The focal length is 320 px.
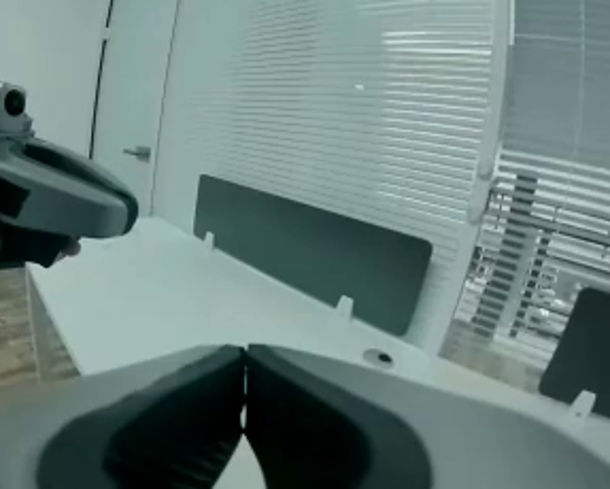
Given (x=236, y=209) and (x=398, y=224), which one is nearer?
(x=398, y=224)

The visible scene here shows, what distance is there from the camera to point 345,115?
776mm

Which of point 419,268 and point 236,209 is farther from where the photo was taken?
point 236,209

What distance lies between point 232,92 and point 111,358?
872 mm

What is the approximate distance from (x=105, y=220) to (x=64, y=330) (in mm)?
516

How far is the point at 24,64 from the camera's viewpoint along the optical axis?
139.8 centimetres

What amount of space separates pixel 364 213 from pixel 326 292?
0.222 metres

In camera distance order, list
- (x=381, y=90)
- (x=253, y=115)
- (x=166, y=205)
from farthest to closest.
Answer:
(x=166, y=205) → (x=253, y=115) → (x=381, y=90)

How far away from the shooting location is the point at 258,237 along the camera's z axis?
37.24 inches

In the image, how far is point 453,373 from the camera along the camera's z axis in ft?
2.166

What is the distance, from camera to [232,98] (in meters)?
0.978

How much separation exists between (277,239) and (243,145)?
1.078ft

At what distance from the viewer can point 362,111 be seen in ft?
2.460

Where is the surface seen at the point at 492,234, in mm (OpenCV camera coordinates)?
(387, -10, 642)

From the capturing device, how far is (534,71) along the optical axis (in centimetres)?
54.0

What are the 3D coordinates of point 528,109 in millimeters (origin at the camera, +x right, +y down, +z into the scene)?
(462, -250, 566)

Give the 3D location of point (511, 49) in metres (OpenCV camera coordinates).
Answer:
(0.447, -0.379, 0.553)

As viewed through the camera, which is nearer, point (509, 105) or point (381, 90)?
point (509, 105)

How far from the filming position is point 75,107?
173.7 centimetres

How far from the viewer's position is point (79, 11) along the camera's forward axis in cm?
152.3

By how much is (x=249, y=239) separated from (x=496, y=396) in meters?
0.732

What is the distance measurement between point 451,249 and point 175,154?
3.428 feet

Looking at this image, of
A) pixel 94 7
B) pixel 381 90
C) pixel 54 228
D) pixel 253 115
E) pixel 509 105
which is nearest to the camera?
pixel 54 228
